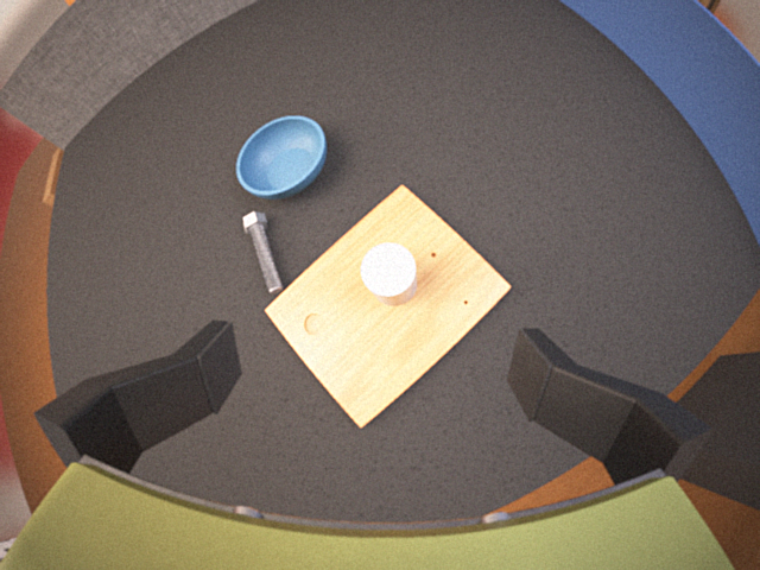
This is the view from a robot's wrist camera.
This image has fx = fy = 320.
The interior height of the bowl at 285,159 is 4 centimetres.
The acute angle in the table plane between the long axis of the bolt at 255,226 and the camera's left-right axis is 66°.
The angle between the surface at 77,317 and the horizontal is 0°.
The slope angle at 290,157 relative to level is 0°.
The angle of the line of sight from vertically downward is 15°.
